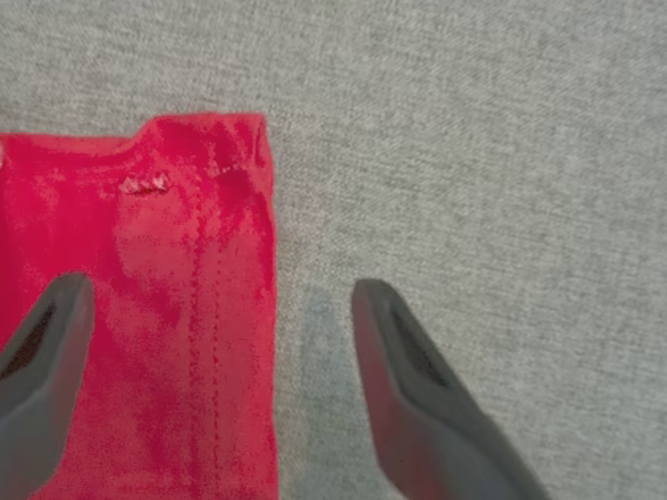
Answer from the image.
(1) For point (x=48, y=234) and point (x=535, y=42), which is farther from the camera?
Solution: point (x=535, y=42)
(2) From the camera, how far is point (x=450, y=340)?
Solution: 15 cm
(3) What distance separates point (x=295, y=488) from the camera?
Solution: 15 cm
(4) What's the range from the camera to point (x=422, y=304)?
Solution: 15 cm
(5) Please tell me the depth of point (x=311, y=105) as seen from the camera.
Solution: 15 cm
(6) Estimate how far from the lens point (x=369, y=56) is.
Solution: 15 cm
